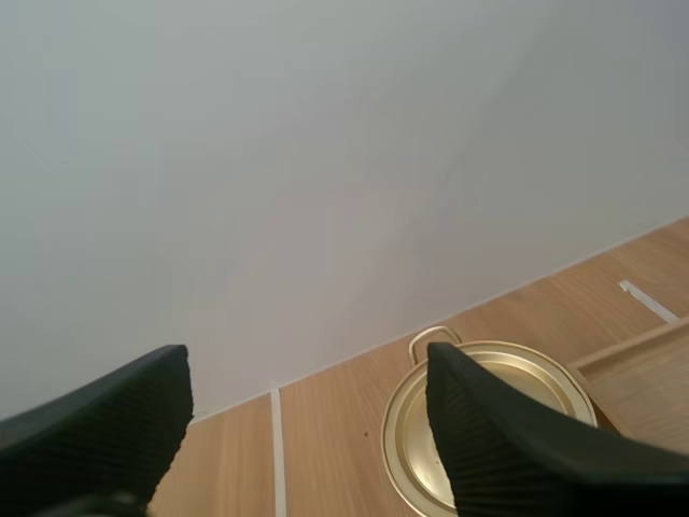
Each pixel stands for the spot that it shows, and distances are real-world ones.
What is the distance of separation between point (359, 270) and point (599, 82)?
1.047ft

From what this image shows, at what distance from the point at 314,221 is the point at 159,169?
0.509 feet

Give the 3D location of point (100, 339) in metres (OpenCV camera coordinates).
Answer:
(-0.281, 0.092, 0.464)

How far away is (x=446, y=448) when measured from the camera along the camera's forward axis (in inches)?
3.95

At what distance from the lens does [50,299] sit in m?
0.424

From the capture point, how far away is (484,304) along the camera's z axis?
525 mm

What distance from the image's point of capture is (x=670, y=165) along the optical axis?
1.638ft

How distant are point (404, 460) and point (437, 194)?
0.266 m

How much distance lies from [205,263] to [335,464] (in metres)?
0.248

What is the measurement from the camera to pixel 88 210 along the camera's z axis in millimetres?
385

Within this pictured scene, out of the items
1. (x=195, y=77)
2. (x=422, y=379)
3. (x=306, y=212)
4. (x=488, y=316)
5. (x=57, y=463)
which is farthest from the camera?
(x=488, y=316)

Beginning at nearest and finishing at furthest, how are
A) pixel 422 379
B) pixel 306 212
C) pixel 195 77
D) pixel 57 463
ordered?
pixel 57 463
pixel 195 77
pixel 422 379
pixel 306 212

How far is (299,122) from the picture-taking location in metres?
0.384

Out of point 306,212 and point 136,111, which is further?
point 306,212

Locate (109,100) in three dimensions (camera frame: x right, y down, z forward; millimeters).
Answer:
(-199, -129, 340)

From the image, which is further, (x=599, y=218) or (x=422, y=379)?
(x=599, y=218)

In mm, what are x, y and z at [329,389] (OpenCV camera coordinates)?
(-27, 160, 508)

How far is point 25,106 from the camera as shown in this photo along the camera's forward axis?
330 millimetres

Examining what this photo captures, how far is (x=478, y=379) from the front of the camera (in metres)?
0.090

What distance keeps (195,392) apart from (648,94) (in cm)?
63.1

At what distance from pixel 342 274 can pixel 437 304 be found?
0.139 metres

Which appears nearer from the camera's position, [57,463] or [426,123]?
[57,463]

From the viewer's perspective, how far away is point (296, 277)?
474 mm
